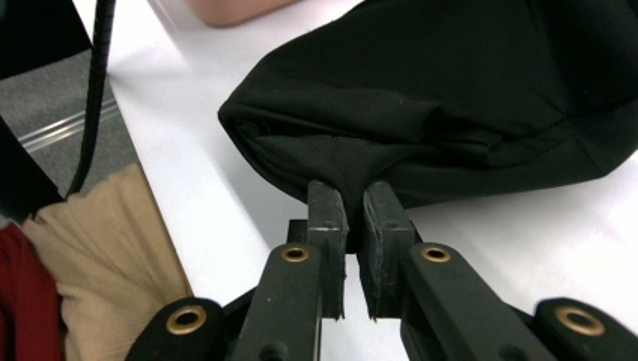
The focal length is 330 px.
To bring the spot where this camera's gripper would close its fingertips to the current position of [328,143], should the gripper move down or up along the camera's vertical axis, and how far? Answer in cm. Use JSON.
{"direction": "up", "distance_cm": 1.9}

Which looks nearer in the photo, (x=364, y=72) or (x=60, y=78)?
(x=364, y=72)

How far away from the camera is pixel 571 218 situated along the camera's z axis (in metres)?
0.18

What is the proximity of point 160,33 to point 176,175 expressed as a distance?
0.17 meters

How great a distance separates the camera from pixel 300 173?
0.11m

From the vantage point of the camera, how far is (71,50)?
45.06 inches

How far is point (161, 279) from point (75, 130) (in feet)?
3.69

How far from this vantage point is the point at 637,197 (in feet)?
0.60

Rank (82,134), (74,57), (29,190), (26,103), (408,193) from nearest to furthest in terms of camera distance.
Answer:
(408,193)
(29,190)
(82,134)
(26,103)
(74,57)

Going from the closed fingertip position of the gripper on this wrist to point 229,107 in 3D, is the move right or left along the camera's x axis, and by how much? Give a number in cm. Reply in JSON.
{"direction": "left", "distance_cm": 4.4}

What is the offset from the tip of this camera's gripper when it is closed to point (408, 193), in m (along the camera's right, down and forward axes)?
(0.023, -0.002, 0.002)

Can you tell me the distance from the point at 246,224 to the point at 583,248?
0.18m

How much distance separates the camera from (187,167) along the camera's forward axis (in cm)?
21.1

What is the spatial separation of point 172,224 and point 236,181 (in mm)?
45

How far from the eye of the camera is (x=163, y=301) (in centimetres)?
26.3

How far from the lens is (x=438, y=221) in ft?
0.60

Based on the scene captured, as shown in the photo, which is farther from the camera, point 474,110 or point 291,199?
point 291,199

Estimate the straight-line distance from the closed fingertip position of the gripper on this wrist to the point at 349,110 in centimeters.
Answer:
3.4

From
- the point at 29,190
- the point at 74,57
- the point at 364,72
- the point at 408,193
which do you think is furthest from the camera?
the point at 74,57

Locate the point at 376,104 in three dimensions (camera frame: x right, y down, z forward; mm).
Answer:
(22, -28, 123)

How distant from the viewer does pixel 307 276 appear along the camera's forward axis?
6.3cm

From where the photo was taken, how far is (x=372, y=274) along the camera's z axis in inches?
3.21

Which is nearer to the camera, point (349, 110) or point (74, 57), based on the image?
point (349, 110)

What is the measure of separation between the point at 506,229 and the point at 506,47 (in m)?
0.10

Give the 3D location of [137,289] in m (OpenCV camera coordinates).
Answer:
(-0.146, 0.088, 0.262)

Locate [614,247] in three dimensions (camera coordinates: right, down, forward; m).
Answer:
(0.154, 0.035, 0.169)

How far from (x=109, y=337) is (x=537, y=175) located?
26.4 centimetres
